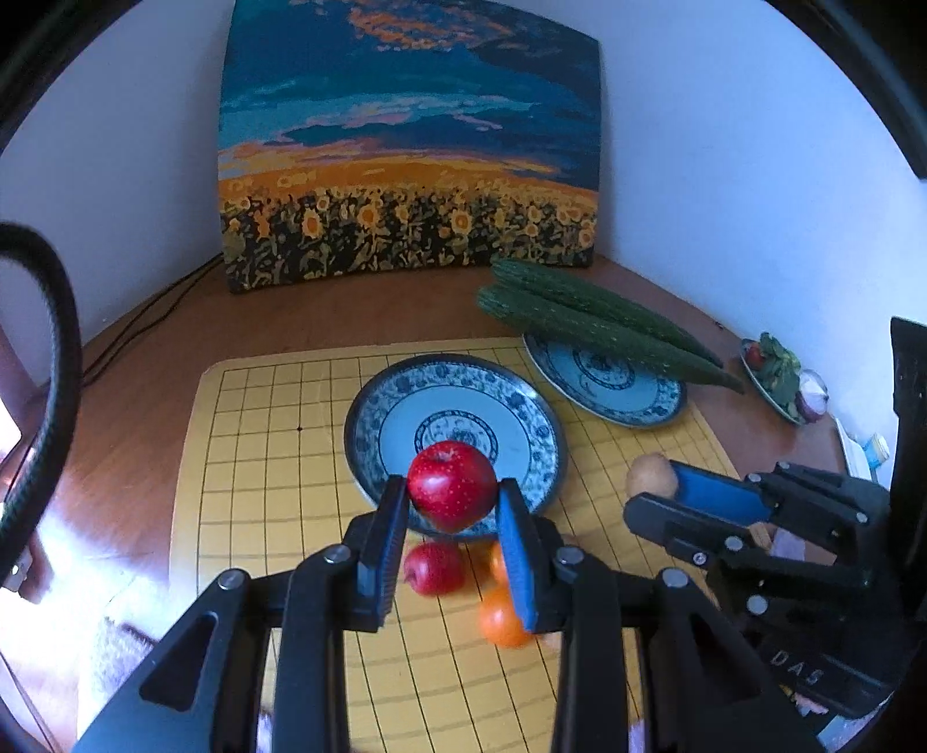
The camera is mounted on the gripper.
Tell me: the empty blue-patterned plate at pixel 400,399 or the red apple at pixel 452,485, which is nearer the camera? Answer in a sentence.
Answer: The red apple is closest.
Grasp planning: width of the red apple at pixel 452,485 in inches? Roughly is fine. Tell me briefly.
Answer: 1 inch, roughly.
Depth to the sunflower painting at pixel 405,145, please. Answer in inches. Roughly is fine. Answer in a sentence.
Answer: I'd estimate 12 inches.
